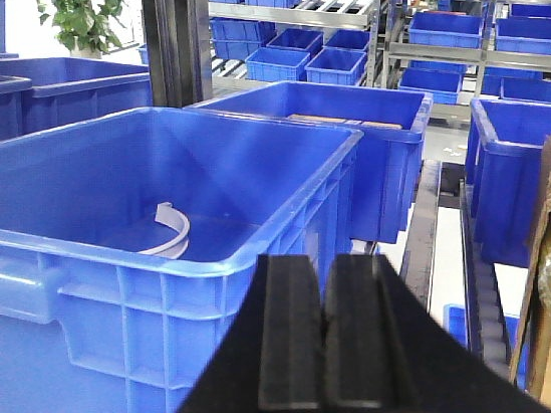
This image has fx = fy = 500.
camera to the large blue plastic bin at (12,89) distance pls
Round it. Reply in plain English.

Roughly 70 centimeters.

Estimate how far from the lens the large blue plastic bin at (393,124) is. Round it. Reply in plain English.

It's roughly 103 centimeters from the lens.

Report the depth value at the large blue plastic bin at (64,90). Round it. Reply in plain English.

Somewhere near 80 centimeters.

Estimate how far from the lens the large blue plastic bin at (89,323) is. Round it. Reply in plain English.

Close to 29 centimeters.

